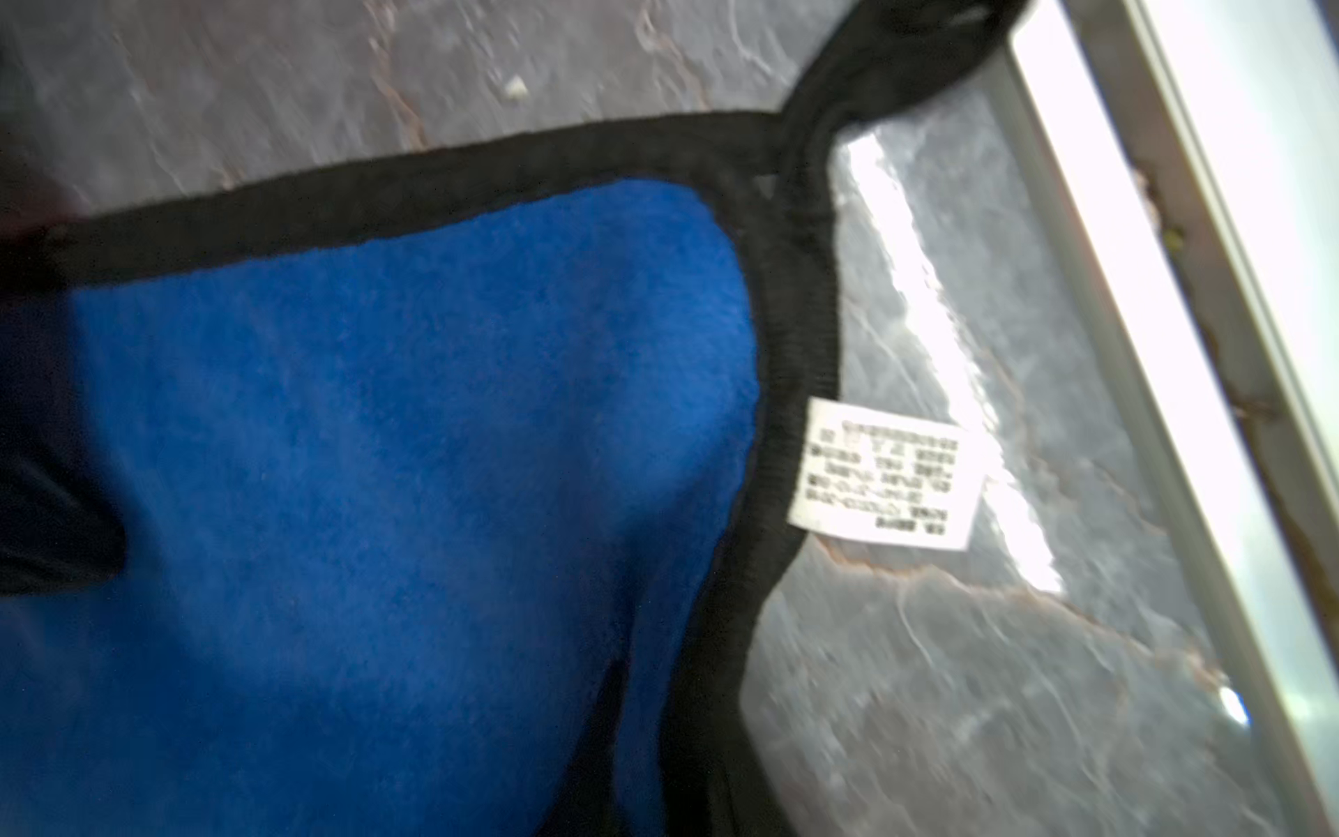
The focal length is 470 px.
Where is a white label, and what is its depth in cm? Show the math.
Location: (884, 471)
Opposite edges: (801, 462), (980, 499)
Apparent span = √((980 - 801)² + (499 - 462)²) = 183 px
True span ≈ 3.2 cm
Depth = focal length × true span / apparent span = 470 × 3.2 / 183 = 8.2 cm
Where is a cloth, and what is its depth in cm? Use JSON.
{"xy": [398, 434], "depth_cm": 10.2}
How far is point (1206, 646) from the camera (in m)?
0.079
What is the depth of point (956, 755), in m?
0.088
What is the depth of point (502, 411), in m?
0.098
